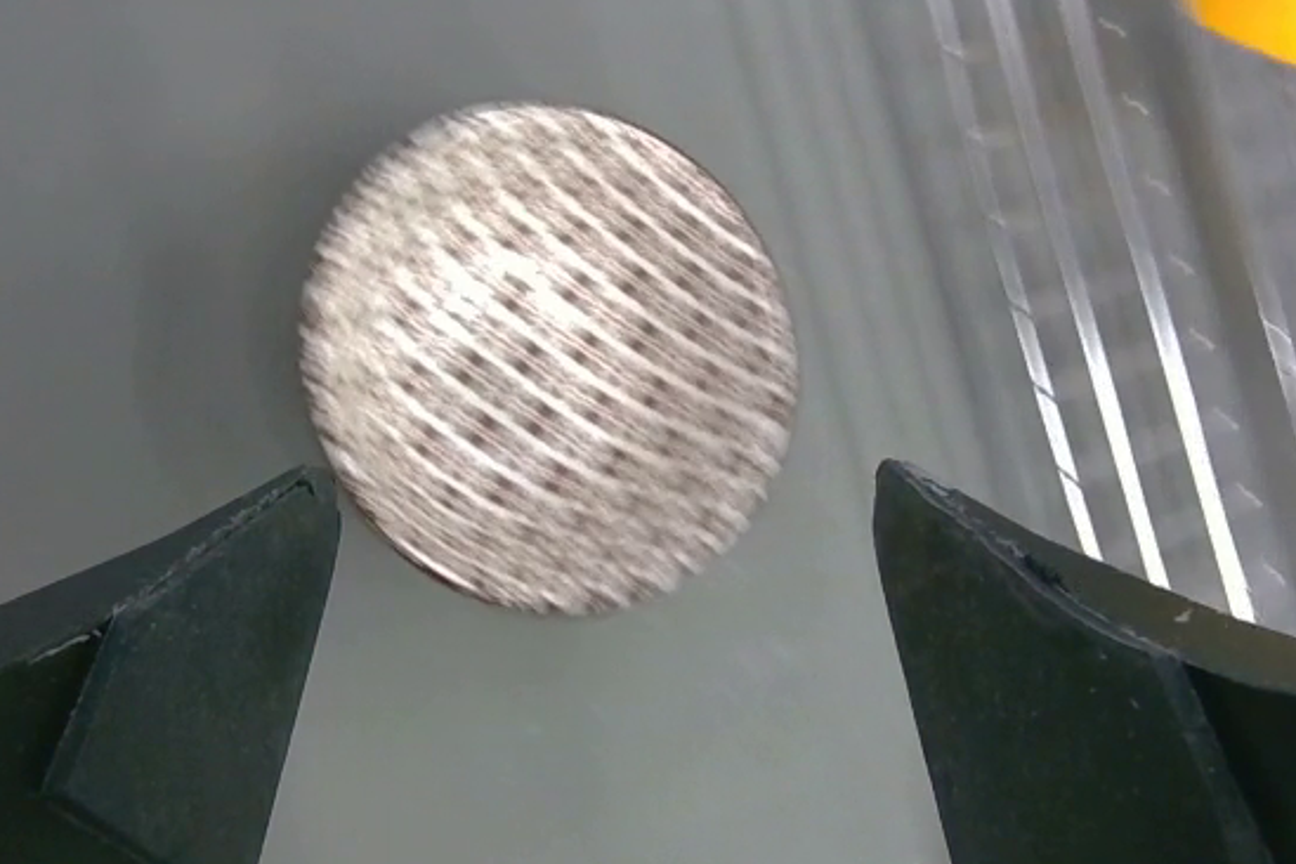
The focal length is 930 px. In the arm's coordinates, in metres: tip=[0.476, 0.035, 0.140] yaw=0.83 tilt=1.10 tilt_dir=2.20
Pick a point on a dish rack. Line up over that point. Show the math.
Dish rack: at (1146, 171)
Where the gripper would land: (487, 506)
Gap right in the image ≈ 0.284 m
Gap up in the image ≈ 0.142 m
Image right, in the arm's axes = (cos(yaw), sin(yaw)) = (cos(0.83), sin(0.83)) = (0.675, 0.738)
Image up, in the arm's axes = (-sin(yaw), cos(yaw)) = (-0.738, 0.675)
Move = gap right · image right + gap up · image up = 0.284 · (0.675, 0.738) + 0.142 · (-0.738, 0.675) = (0.087, 0.305) m
New position = tip + move = (0.476, 0.035) + (0.087, 0.305) = (0.563, 0.340) m
Distance to move = √(0.087² + 0.305²) = 0.317 m
Lined up before moving (within 0.02 m)? 0.317 ≥ 0.02, so no
